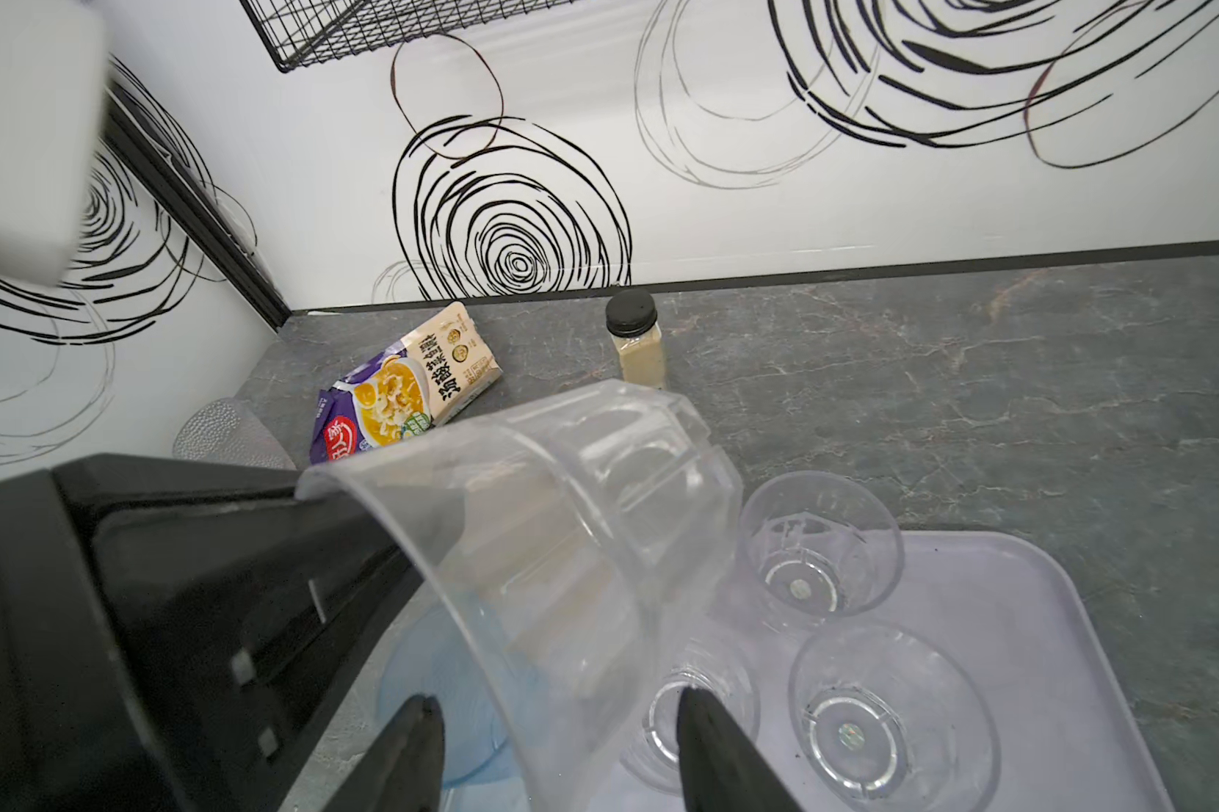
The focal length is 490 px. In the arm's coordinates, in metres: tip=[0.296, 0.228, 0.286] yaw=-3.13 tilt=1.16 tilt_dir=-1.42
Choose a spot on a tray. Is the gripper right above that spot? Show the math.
Tray: pixel (1058, 606)
Spot straight below the gripper: (692, 807)
Gap right in the picture ≈ 0.238 m
Gap up in the picture ≈ 0.090 m
Picture right, in the arm's axes = (cos(yaw), sin(yaw)) = (cos(-3.13), sin(-3.13)) = (-1.000, -0.012)
Picture up, in the arm's axes = (-sin(yaw), cos(yaw)) = (0.012, -1.000)
Move = gap right × picture right + gap up × picture up = 0.238 × (-1.000, -0.012) + 0.090 × (0.012, -1.000) = (-0.237, -0.093) m
Goal = tip + move = (0.296, 0.228) + (-0.237, -0.093) = (0.059, 0.135) m
Length of the move = √((-0.237)² + (-0.093)²) = 0.255 m
Lined up (within 0.02 m)? 0.255 ≥ 0.02, so no
